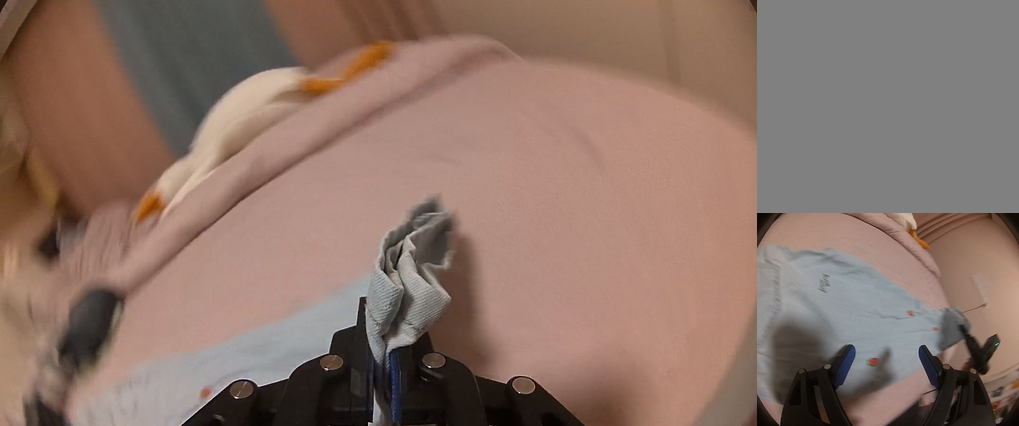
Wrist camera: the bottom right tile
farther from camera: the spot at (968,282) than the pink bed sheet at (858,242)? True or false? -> True
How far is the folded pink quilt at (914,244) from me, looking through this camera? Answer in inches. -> The depth is 18.7 in.
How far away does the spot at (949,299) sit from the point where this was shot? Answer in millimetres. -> Its depth is about 1049 mm.
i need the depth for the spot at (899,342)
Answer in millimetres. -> The camera is 174 mm from the spot at (899,342).
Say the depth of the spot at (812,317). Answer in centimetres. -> Depth: 9.3 cm.
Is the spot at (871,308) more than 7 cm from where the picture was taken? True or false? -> True
